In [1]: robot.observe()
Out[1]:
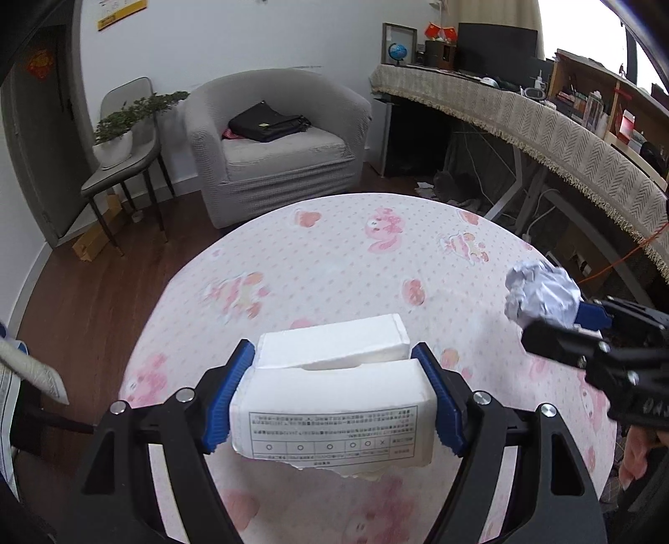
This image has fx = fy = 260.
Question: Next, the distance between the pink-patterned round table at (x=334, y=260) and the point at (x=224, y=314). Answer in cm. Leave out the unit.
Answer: 11

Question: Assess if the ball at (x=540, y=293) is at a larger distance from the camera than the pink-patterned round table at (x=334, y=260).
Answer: No

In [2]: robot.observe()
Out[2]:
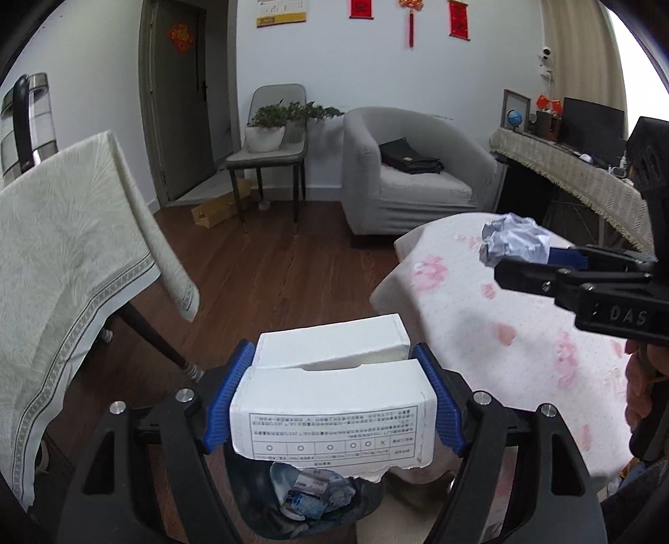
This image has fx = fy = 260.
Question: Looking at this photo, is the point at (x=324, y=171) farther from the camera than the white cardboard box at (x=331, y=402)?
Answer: Yes

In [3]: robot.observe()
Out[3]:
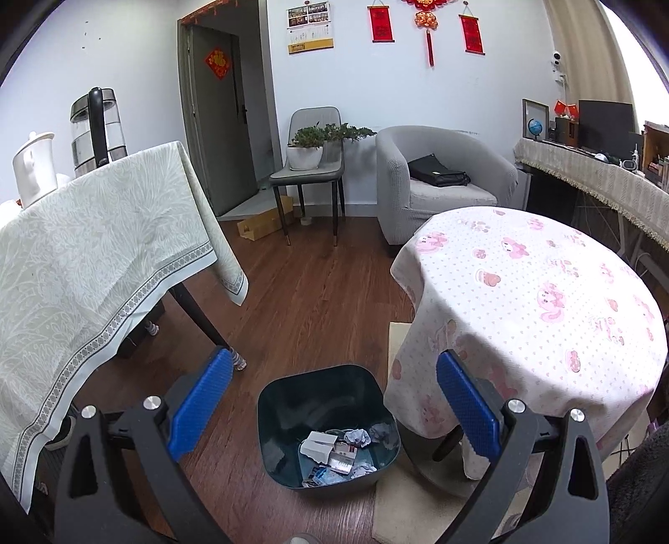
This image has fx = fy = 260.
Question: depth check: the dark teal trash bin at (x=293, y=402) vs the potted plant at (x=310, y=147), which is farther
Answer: potted plant

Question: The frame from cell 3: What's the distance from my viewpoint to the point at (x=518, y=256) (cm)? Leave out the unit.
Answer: 31

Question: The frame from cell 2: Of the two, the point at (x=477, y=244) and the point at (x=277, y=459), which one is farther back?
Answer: point at (x=477, y=244)

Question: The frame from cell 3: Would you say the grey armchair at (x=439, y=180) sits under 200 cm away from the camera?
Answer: Yes

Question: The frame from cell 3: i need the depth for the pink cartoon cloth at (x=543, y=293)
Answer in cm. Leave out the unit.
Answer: 23

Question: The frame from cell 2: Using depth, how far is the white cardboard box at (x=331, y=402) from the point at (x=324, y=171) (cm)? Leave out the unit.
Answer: 171

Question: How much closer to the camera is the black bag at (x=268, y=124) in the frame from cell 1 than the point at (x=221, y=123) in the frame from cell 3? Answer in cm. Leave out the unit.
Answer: 108

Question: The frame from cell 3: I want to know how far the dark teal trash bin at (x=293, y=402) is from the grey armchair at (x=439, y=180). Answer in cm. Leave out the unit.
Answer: 121

